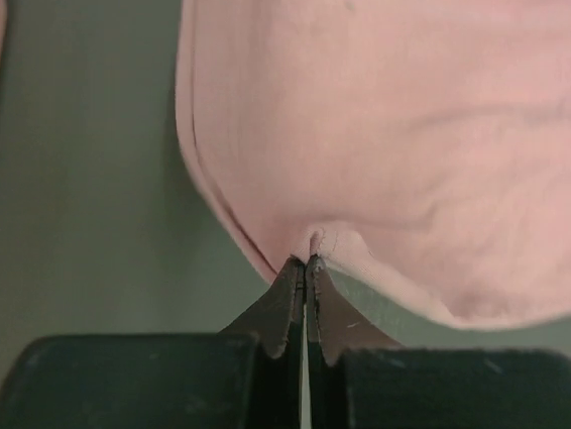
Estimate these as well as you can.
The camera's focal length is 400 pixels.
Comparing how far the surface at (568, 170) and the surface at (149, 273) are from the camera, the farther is the surface at (568, 170).
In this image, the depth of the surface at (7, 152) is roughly 210 mm.
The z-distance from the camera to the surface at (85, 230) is 218 mm.
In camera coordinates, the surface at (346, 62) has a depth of 234 mm.
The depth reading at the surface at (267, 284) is 236 mm.
